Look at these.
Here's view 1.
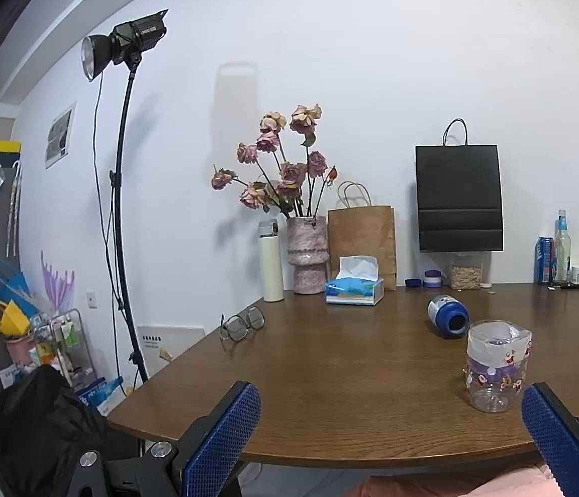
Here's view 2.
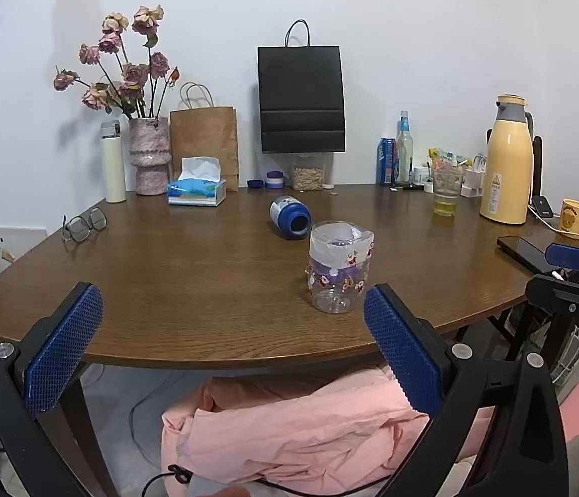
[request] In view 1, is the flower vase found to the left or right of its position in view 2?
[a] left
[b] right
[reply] b
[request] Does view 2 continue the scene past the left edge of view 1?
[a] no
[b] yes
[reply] a
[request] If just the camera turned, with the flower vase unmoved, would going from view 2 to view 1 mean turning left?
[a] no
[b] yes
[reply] b
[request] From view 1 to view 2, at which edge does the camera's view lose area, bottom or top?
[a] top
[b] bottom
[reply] a
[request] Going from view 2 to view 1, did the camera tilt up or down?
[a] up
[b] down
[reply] a
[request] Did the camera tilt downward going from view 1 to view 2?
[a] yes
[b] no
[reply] a
